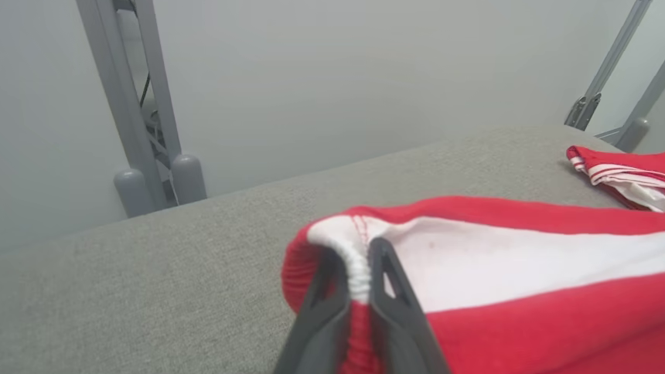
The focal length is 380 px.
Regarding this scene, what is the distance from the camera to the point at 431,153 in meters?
0.416

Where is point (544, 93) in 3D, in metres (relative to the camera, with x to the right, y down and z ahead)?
(0.501, -0.221, 0.867)

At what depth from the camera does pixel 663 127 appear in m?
0.793

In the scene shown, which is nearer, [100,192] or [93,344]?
[93,344]

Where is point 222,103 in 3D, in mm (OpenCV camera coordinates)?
(-154, -118, 564)

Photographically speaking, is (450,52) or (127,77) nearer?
(127,77)

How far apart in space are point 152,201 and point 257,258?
38.2 cm

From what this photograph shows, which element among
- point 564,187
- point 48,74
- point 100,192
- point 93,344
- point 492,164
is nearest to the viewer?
point 93,344

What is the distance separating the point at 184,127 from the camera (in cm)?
56.2

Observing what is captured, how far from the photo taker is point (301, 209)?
0.317 metres

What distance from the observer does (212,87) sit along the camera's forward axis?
0.544m

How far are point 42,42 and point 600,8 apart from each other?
3.142 ft

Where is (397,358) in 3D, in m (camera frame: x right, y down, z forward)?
(0.012, 0.031, 0.065)

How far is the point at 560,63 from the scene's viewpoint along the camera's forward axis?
2.695ft

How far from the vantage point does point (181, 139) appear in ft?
1.869

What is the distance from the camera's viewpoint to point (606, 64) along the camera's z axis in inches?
34.75

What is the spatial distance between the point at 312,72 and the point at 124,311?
451mm

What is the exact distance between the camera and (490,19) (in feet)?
2.210

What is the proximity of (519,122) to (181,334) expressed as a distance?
896 mm

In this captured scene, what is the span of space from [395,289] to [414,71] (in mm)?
644

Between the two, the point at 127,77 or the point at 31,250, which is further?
the point at 127,77

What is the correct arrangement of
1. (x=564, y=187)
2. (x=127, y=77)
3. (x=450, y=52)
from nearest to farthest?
(x=564, y=187), (x=127, y=77), (x=450, y=52)

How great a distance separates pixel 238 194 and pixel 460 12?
516mm
